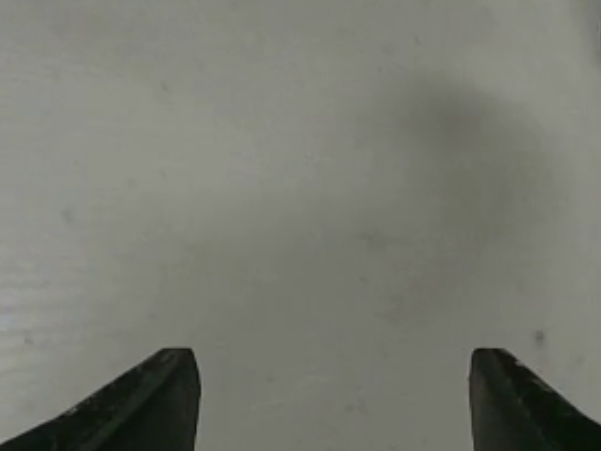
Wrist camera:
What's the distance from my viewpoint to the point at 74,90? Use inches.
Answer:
11.6in.
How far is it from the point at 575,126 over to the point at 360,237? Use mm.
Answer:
217mm.
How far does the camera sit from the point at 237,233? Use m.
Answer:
0.320m.
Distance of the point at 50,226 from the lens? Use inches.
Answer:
10.7in.
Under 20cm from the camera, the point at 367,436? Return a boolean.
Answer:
False
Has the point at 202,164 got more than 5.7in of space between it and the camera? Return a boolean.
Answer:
True
